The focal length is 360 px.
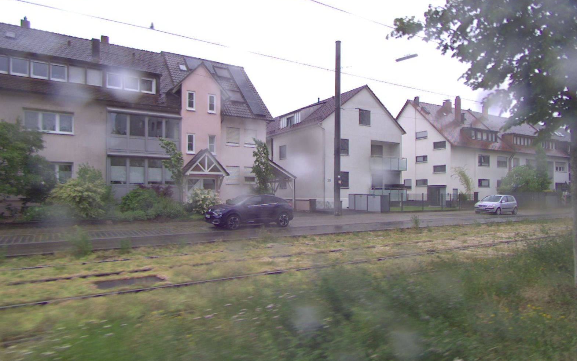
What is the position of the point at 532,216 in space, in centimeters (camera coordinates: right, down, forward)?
(1366, 195, 2108)

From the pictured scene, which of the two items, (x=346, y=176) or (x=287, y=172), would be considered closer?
(x=287, y=172)

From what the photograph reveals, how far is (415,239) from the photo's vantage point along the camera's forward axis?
11.4 meters

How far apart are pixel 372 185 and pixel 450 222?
17.0 m

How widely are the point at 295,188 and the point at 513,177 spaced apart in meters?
23.1

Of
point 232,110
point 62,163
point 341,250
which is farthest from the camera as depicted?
point 232,110

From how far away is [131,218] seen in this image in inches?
694

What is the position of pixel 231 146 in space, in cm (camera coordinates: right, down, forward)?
(-416, -236, 2606)

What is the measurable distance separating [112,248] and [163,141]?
11247 millimetres

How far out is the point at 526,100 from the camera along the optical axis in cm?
502

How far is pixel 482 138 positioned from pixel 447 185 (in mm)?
8914

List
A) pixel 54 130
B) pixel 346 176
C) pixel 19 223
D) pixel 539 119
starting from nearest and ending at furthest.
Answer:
pixel 539 119 < pixel 19 223 < pixel 54 130 < pixel 346 176

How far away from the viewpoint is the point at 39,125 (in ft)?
64.5

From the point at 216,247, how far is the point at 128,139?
1475cm

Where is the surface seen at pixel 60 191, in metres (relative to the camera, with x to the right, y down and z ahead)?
(-10.70, 0.50, 16.32)

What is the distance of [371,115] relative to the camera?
3465 centimetres

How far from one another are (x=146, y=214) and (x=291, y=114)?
21.3 metres

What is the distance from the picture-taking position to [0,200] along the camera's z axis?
18.4 meters

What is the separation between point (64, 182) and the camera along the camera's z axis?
16561mm

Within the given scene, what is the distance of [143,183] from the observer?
2115cm

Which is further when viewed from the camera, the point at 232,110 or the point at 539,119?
the point at 232,110

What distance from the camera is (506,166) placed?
46292 millimetres
